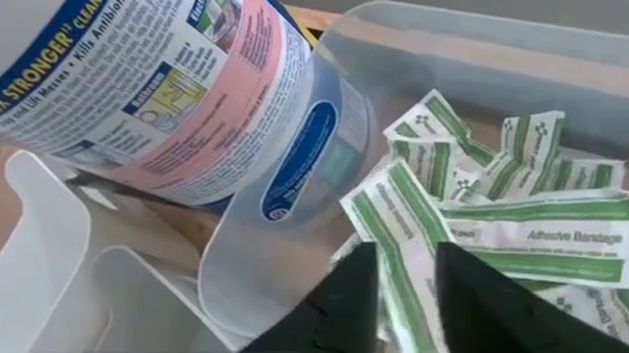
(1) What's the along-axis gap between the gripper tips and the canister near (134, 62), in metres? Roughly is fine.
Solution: Close to 0.04 m.
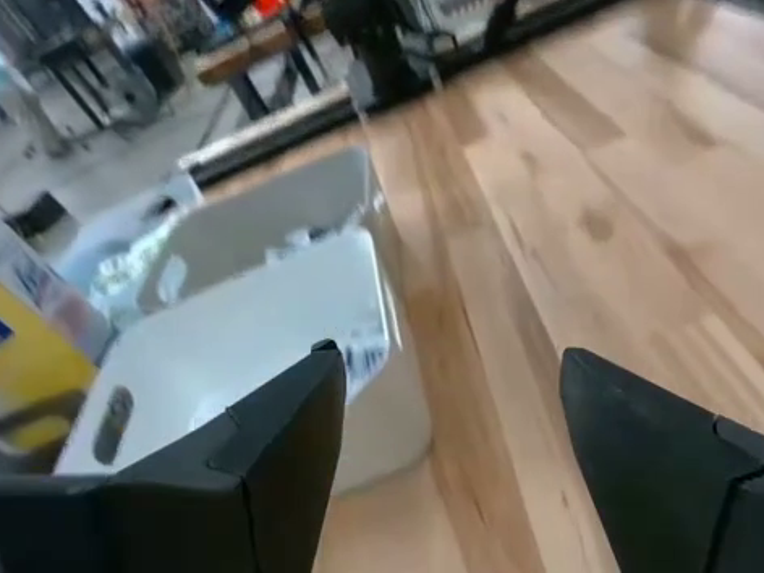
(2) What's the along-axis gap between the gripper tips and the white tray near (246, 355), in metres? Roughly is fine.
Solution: Close to 0.25 m.
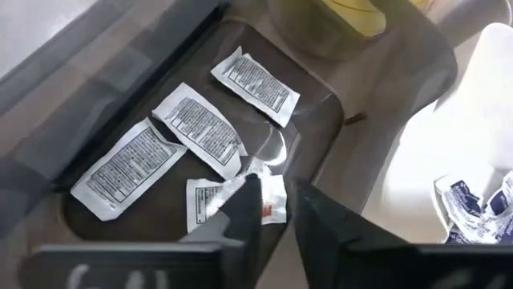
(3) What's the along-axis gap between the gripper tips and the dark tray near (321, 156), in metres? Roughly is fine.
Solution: Close to 0.08 m.
